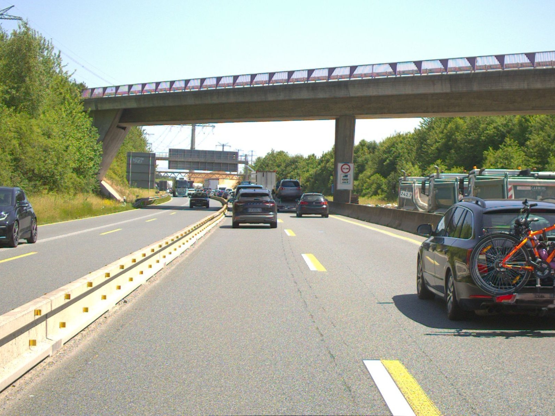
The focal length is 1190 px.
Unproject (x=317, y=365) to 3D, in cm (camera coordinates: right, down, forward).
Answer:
(35, 136, 1037)

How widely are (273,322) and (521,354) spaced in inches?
132

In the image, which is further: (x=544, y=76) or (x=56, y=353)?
(x=544, y=76)

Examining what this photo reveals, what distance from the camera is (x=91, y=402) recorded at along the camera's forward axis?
28.0 ft

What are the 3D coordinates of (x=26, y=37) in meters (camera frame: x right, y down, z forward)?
(-14.56, -9.83, 69.21)

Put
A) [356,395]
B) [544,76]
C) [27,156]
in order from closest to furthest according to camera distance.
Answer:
1. [356,395]
2. [27,156]
3. [544,76]

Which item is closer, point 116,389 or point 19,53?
point 116,389

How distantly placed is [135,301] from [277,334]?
3672mm

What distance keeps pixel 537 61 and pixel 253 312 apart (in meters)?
59.5

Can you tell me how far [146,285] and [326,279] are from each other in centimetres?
368

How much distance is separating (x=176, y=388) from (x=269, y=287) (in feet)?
31.2

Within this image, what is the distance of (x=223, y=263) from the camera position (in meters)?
24.3

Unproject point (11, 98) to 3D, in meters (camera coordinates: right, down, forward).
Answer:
(-13.27, -5.43, 59.41)

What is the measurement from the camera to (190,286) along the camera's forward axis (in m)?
18.7

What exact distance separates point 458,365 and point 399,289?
798 centimetres

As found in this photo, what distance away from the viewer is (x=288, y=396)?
8.85 m

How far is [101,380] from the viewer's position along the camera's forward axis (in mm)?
9541

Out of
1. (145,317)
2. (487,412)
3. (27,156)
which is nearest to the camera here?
(487,412)

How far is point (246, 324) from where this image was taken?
13.5m

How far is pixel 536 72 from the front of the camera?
70.0 metres

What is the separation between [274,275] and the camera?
20989mm

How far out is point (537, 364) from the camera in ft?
34.6

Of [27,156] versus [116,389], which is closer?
[116,389]
